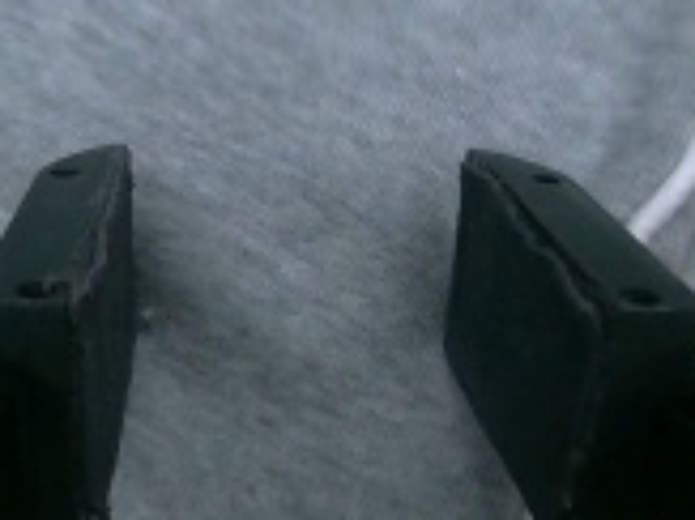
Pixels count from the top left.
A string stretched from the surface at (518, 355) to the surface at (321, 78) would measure 1.8 in.
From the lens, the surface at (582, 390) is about 3.0 in away.
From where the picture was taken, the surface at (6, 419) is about 2.7 in away.
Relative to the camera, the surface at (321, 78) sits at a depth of 4.6 in.
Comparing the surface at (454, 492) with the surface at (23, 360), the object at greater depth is the surface at (454, 492).
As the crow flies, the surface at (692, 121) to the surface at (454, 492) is 1.9 in.
